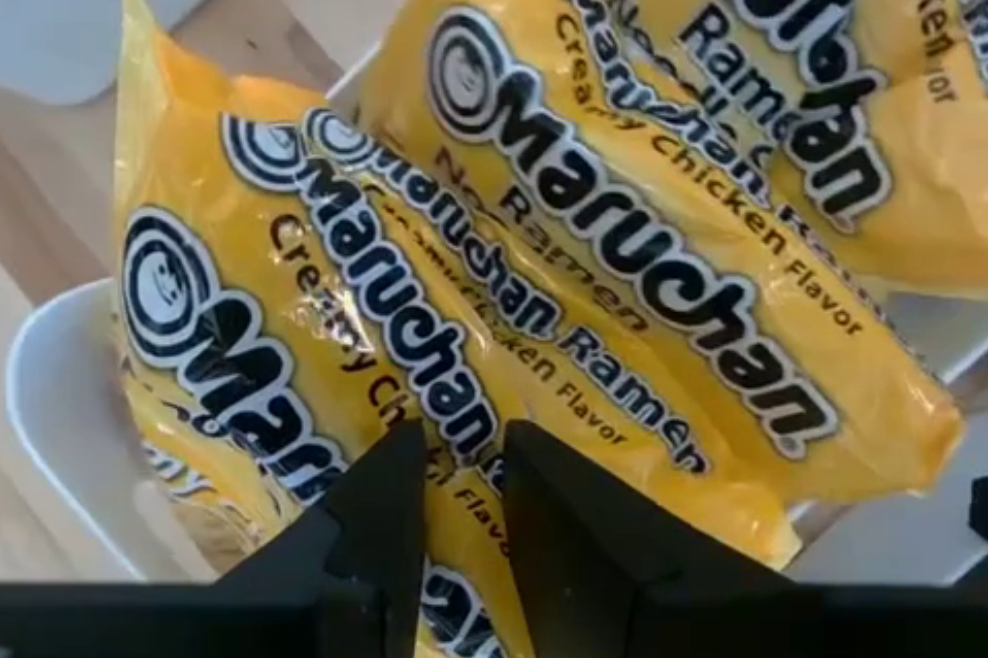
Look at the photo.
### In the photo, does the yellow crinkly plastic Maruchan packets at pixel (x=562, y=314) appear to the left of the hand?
Nope

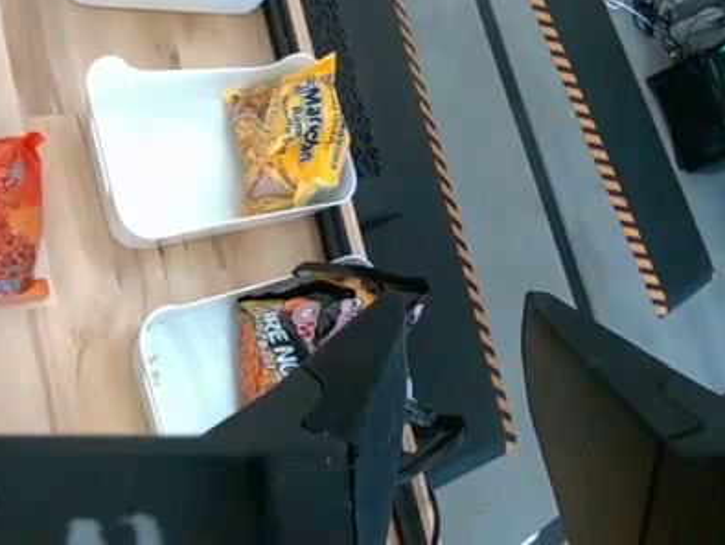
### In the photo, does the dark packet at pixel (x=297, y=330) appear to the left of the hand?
Yep

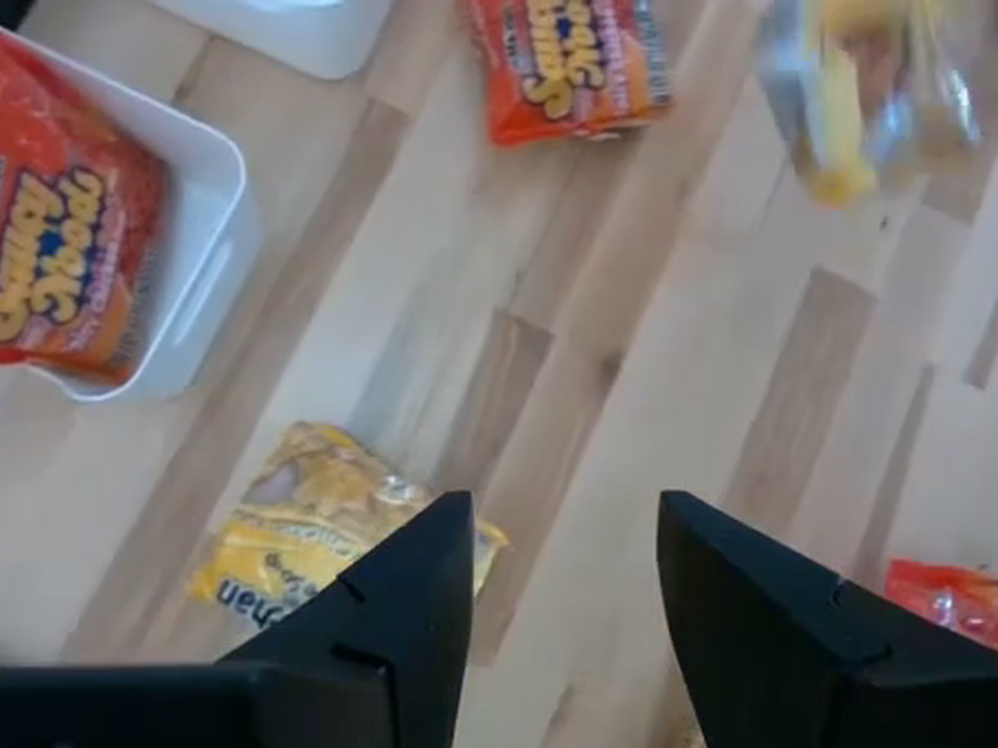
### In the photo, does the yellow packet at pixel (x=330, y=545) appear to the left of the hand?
Yep

